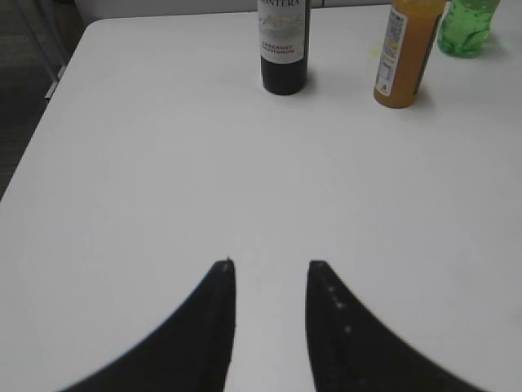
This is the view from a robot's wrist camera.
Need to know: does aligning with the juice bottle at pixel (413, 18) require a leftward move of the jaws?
No.
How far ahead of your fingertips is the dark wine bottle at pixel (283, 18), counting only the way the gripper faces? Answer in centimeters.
36.9 centimeters.
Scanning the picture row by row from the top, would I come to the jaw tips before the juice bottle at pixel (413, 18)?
No.
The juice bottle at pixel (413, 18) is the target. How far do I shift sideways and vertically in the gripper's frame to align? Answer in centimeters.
Right by 14.8 centimeters; up by 8.6 centimeters.
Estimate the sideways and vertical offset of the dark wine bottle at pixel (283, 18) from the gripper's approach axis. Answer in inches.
Right by 0.7 inches; up by 3.5 inches.
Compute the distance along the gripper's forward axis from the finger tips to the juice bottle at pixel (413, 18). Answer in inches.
13.4 inches.
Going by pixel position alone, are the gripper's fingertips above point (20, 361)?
Yes.
